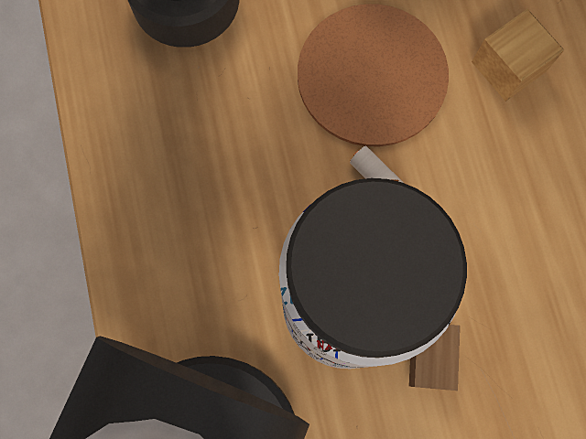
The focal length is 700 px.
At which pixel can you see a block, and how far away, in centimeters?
(438, 363), 38.2 centimeters

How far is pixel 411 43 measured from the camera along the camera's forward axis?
440mm

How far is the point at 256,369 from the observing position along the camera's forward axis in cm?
36.9

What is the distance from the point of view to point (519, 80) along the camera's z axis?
40.6 cm

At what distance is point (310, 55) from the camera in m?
0.44

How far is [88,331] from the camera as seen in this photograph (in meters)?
1.01

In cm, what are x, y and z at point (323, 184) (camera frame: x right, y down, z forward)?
(1.9, -2.1, 42.4)

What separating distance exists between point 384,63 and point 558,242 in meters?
0.15

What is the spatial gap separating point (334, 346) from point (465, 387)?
0.17 metres

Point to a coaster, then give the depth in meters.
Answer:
(373,75), 0.435 meters

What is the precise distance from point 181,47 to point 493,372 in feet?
0.90

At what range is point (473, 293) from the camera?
16.13 inches

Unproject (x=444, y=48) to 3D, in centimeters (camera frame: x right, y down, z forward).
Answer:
(9.7, -10.9, 44.4)

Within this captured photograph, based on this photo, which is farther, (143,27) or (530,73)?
(143,27)

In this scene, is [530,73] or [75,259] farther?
[75,259]

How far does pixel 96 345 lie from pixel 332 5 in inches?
12.24

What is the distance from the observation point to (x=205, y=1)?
16.22 inches

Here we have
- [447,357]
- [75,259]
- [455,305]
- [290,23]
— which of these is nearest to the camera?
[455,305]

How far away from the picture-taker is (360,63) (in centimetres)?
43.7
